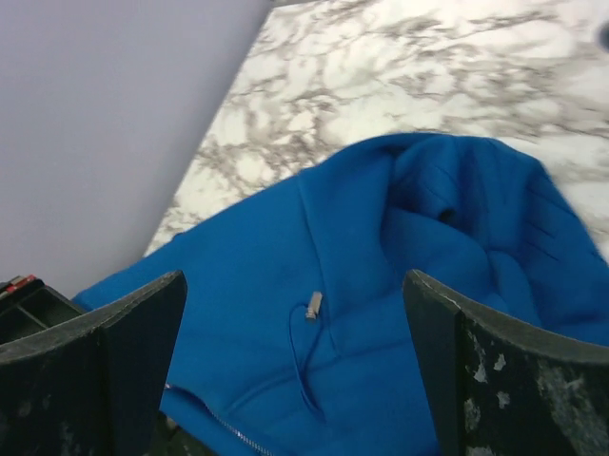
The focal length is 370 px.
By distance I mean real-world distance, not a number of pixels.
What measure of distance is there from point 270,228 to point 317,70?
1.403 ft

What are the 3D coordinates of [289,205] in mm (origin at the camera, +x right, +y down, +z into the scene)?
(-15, -21, 321)

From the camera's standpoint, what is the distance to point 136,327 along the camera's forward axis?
108mm

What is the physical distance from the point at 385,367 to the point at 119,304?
162 mm

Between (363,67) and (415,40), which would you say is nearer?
(415,40)

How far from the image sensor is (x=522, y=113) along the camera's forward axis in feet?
1.307

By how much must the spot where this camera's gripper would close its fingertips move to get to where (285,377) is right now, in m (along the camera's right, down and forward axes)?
(-0.008, 0.072, 0.082)

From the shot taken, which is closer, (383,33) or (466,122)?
(466,122)

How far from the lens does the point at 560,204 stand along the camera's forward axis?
33.5 centimetres

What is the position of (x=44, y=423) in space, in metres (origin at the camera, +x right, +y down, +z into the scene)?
(-0.051, 0.037, 0.071)

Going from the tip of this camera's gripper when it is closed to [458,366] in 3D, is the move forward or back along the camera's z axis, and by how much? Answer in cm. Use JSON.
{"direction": "back", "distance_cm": 5.4}

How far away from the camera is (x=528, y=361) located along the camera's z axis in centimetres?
6.4

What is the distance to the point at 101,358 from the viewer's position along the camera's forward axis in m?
0.090

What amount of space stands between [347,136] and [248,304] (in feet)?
1.132

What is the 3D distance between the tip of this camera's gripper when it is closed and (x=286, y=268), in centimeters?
13.8

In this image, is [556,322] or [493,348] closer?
[493,348]

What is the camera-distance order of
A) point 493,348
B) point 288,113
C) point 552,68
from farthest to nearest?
point 288,113, point 552,68, point 493,348

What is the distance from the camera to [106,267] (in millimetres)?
786

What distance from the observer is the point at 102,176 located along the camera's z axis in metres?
0.726

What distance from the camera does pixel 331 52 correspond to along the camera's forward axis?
631 mm

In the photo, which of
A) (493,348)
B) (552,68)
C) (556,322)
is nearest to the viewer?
(493,348)

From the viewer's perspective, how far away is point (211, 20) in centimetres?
77.6

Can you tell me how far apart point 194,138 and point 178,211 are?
0.590 feet

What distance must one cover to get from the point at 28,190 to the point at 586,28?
84.5 cm

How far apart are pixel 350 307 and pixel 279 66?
0.595 m

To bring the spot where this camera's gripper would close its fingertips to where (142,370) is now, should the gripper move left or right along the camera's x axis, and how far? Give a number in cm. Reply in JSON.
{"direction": "left", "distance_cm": 4.4}

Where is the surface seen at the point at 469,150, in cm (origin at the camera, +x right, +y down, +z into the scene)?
(15.0, -7.4, 34.4)
